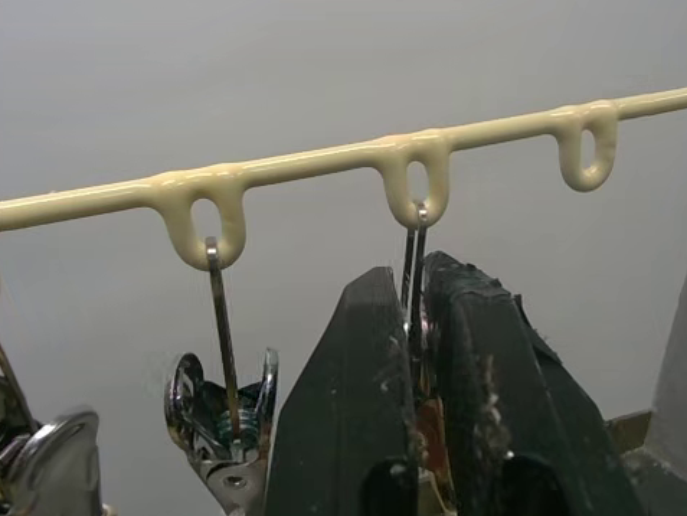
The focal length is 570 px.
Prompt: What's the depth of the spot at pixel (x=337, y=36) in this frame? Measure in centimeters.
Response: 62.0cm.

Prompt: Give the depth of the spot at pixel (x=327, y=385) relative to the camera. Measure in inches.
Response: 2.7in.

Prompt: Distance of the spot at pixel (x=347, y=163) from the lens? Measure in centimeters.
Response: 11.0cm.

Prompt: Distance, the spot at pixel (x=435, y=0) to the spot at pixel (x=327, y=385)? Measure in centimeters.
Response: 65.0cm.

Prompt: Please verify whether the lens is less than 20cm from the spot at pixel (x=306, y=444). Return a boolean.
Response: True

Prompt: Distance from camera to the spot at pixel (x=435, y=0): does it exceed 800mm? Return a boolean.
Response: False

